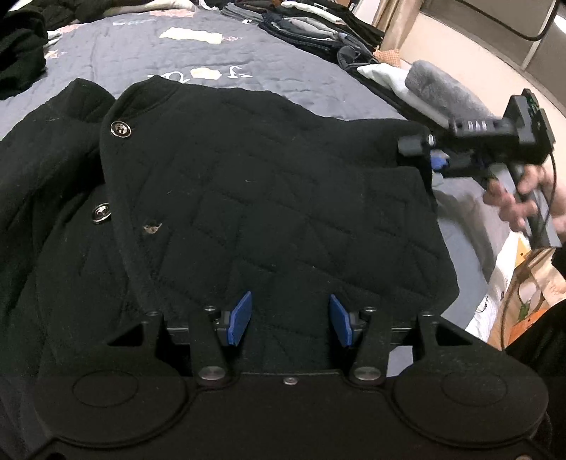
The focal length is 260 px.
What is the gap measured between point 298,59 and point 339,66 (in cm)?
16.3

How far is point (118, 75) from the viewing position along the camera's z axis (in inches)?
12.41

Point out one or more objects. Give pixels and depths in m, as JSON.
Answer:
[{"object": "grey bedspread", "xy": [176, 53], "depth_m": 0.441}, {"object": "black quilted jacket", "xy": [248, 197], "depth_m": 0.173}]

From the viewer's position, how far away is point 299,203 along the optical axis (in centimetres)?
18.3

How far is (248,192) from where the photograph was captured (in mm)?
176

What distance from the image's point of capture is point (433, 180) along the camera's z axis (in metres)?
0.380

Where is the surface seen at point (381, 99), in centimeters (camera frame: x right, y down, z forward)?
(22.8, -33.9, 58.0)

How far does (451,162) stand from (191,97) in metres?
0.311

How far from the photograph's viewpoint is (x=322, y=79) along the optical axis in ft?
1.742

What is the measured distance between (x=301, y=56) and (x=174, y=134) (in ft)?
2.094

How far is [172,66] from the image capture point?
0.380 meters

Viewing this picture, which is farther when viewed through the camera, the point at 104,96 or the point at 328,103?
the point at 328,103

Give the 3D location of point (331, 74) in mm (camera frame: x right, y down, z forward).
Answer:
(104, -411, 586)

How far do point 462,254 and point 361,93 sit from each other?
442mm

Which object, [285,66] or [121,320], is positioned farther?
[285,66]

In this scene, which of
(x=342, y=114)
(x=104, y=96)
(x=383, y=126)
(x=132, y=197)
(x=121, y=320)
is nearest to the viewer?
(x=121, y=320)

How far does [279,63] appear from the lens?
1.781 feet

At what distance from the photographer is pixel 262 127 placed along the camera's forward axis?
8.76 inches
